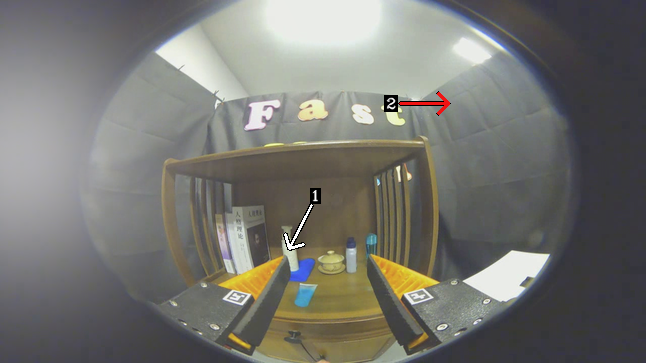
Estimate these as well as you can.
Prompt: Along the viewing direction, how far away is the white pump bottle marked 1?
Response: I'd estimate 0.462 m.

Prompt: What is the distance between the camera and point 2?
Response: 0.845 m or so.

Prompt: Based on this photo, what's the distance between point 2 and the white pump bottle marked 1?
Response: My estimate is 1.485 m.

